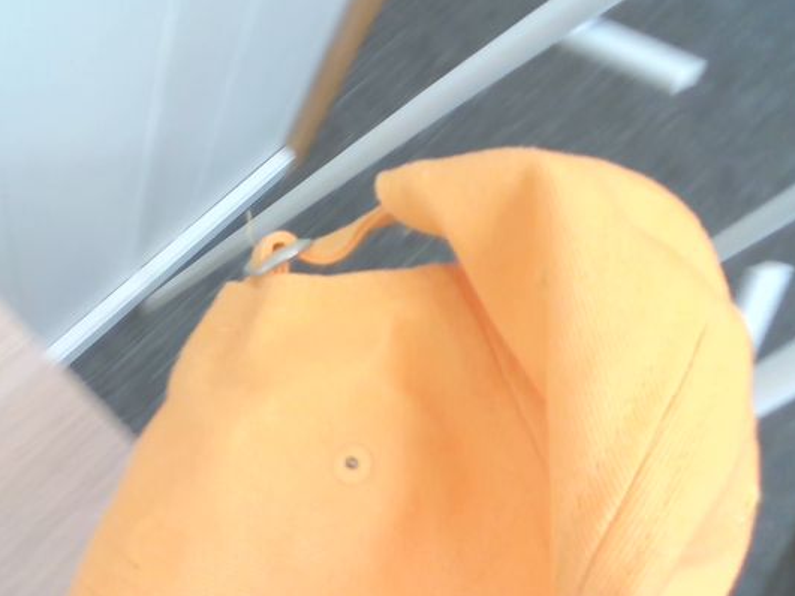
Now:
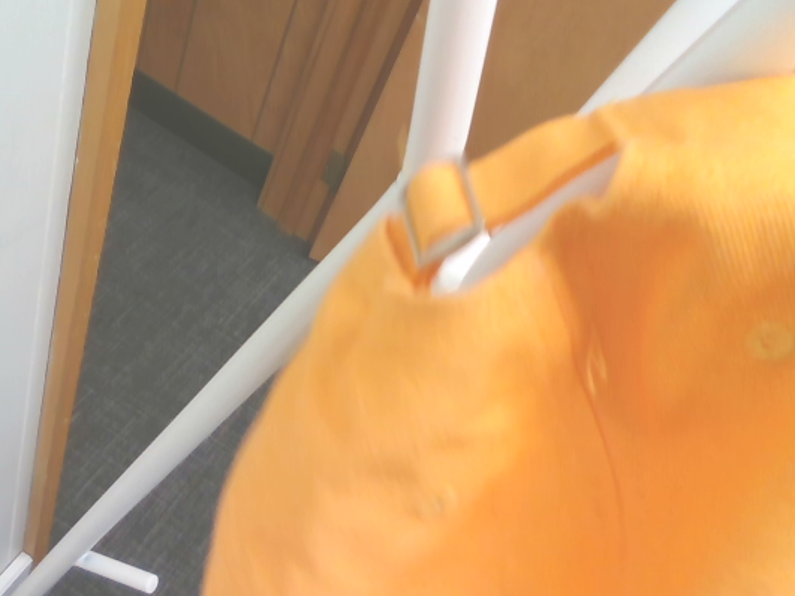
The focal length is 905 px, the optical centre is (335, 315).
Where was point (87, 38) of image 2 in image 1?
out of view
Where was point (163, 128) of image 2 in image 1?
out of view
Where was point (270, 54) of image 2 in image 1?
out of view
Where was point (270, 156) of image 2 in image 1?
out of view
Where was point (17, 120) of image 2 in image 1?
out of view
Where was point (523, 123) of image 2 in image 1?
out of view
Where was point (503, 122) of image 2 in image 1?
out of view
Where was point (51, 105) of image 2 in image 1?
out of view
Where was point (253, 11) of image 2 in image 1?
out of view
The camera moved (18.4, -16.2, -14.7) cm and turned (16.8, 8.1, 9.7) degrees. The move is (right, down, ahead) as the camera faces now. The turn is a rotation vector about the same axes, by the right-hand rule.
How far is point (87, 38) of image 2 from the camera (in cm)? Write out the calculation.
Same point in image 1: out of view, so can't triangulate
Depth ≈ 67.3 cm
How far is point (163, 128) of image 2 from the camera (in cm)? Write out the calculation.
Same point in image 1: out of view, so can't triangulate
Depth ≈ 215.2 cm
